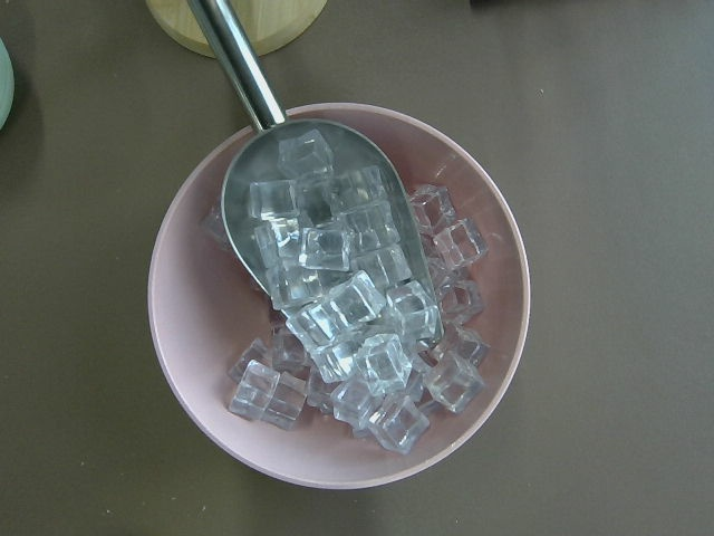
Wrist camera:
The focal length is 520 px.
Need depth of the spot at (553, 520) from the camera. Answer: 34.2 centimetres.
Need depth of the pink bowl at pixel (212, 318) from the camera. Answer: 32.1 centimetres.
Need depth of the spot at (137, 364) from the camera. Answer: 38.0 centimetres.
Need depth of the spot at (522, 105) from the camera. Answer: 35.6 centimetres.
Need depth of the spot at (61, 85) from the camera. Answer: 39.6 centimetres.
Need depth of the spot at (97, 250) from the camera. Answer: 38.7 centimetres.
